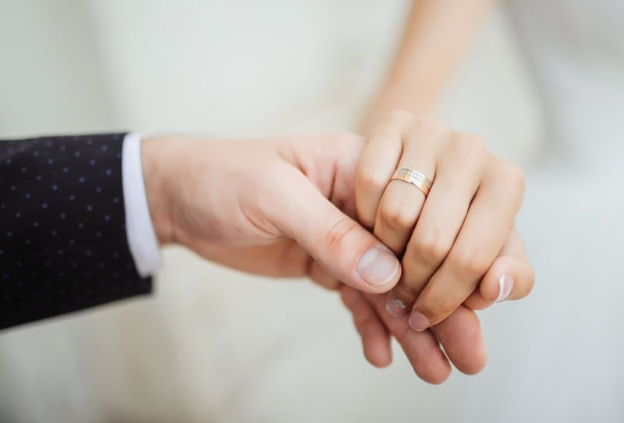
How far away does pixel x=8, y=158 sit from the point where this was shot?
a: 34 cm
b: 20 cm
a
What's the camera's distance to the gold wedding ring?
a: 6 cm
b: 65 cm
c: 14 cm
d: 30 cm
d
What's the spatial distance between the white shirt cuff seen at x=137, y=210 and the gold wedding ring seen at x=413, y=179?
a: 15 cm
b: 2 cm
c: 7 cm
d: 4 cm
a
